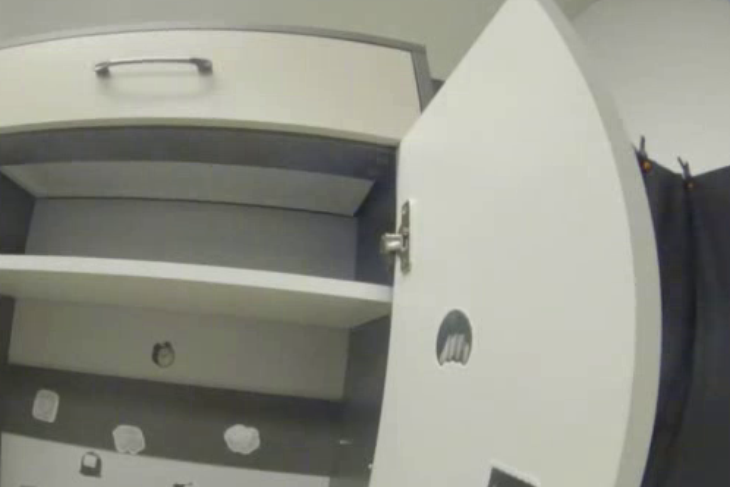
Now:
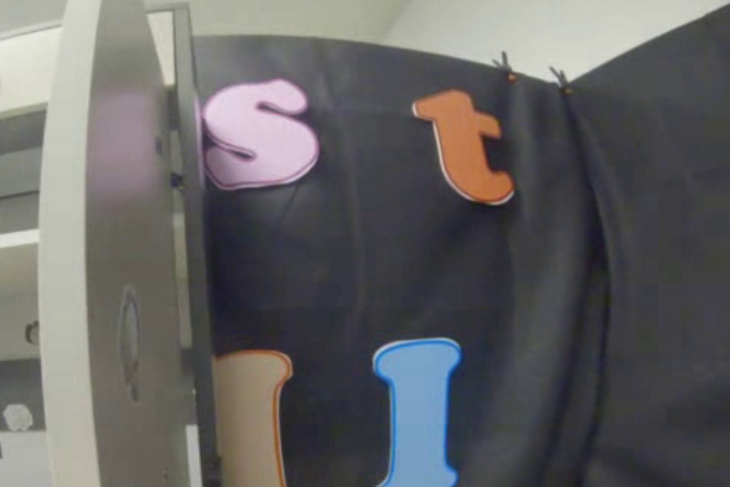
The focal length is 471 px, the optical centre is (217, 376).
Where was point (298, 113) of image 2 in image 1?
hidden
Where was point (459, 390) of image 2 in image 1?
hidden
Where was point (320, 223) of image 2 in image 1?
hidden
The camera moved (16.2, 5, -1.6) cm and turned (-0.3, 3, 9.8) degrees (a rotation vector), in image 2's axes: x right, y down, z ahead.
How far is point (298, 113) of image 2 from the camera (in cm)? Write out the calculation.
Same point in image 1: hidden, so can't triangulate
Depth by eye ≈ 67.8 cm
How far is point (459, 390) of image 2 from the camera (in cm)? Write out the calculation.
Same point in image 1: hidden, so can't triangulate
Depth by eye ≈ 69.5 cm
